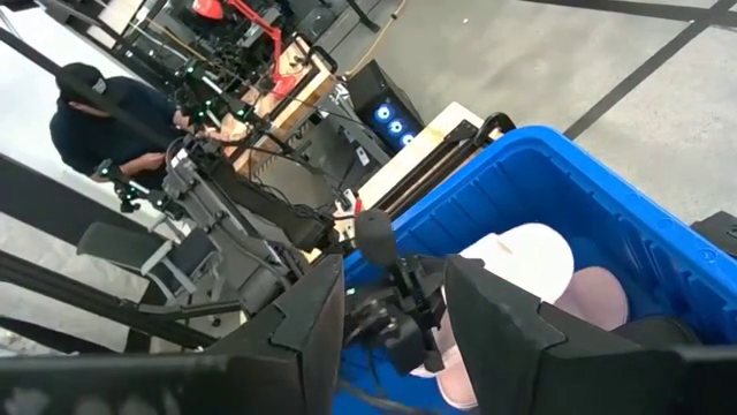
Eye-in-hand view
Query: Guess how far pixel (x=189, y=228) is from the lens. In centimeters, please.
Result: 274.9cm from the camera.
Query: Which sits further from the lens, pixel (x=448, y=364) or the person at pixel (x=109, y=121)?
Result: The person at pixel (x=109, y=121) is farther.
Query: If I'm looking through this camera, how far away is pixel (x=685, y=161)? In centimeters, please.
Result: About 126.8cm.
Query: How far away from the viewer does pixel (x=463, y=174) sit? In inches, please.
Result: Approximately 17.2in.
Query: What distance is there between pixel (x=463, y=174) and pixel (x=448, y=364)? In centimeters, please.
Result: Just about 21.8cm.
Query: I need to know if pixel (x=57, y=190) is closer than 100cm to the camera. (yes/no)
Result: no
